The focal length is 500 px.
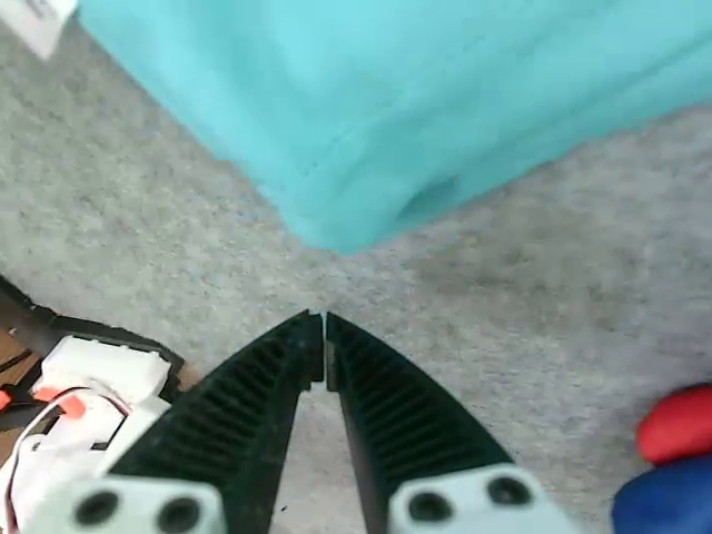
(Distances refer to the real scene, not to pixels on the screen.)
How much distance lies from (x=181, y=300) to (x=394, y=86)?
0.119 metres

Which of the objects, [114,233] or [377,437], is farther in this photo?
[114,233]

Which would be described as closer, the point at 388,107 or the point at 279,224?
the point at 388,107

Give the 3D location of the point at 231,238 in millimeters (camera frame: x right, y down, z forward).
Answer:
(-37, -7, 157)

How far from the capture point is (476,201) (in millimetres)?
123

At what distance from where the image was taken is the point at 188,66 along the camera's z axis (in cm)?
11.8

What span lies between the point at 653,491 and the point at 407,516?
0.326 feet

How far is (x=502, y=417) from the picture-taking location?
18.1 centimetres

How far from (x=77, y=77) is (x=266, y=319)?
0.308 feet

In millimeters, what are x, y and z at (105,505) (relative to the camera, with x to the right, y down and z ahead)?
(-36, 36, 74)

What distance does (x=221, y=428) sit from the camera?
0.093 meters

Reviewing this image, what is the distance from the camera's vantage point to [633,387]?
0.151 meters

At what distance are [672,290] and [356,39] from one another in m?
0.097

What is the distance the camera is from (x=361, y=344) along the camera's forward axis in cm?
11.9

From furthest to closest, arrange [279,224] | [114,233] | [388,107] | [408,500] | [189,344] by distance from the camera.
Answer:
[189,344], [114,233], [279,224], [388,107], [408,500]

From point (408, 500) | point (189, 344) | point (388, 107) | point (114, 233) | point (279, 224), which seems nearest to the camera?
point (408, 500)

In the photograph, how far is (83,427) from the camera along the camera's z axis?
0.239 meters

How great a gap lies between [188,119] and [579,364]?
13.0 cm

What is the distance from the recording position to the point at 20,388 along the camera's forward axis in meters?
0.246

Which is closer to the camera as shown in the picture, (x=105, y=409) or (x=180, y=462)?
(x=180, y=462)

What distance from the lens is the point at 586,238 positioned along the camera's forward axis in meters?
0.121

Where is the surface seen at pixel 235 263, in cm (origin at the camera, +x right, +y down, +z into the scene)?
(-3.7, 0.0, 16.4)

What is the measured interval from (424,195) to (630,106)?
1.85 inches
